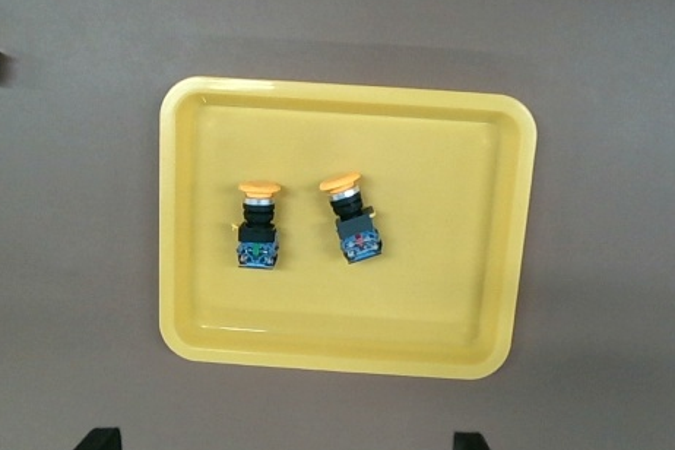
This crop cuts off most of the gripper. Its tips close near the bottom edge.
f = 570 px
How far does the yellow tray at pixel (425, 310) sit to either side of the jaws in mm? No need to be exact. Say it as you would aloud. Right one hundred seven millimetres.
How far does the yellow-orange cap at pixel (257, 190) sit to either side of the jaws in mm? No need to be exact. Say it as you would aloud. Left fifty-one millimetres.
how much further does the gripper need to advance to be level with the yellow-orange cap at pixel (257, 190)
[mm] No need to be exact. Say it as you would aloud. Three hundred fifty-four millimetres.
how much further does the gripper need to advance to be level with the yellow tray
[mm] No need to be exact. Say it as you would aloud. Three hundred eighty-six millimetres.
